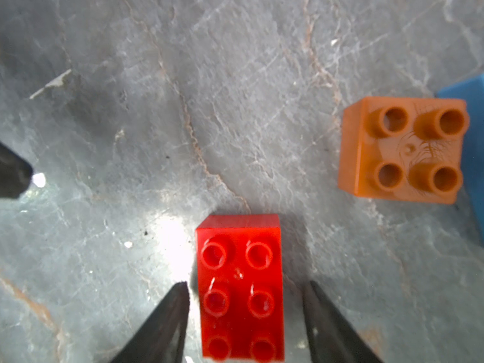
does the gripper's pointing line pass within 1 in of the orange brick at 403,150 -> no
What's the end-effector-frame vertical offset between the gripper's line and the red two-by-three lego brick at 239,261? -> up: 1.0 in
